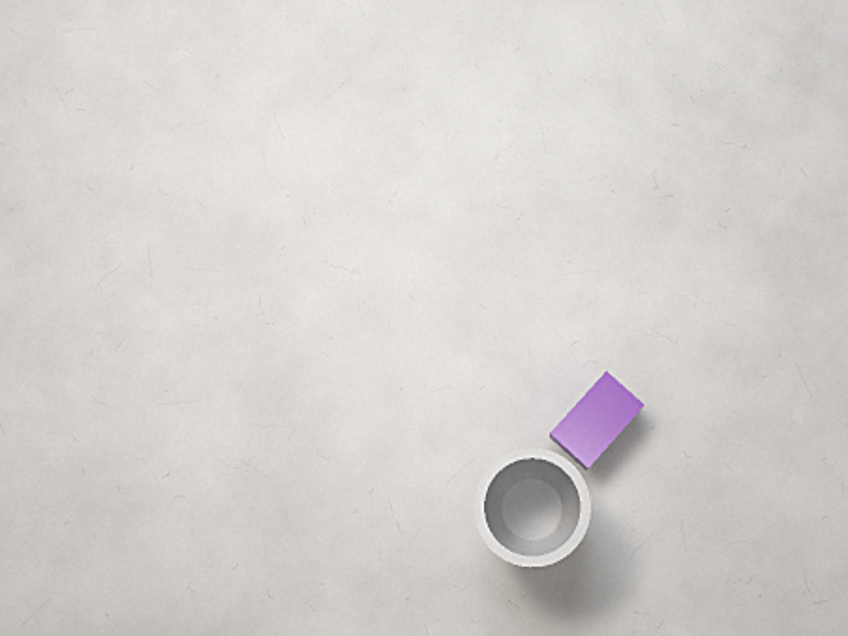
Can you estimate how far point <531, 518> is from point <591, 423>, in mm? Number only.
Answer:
60
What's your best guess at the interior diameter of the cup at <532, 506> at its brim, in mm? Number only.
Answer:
46
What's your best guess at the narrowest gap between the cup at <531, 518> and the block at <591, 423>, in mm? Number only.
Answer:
9
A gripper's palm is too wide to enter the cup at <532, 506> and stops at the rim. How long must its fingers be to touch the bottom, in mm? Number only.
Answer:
53
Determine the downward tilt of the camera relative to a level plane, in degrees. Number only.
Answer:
77
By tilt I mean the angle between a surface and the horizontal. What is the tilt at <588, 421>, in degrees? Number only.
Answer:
0
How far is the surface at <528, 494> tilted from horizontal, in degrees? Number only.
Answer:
0
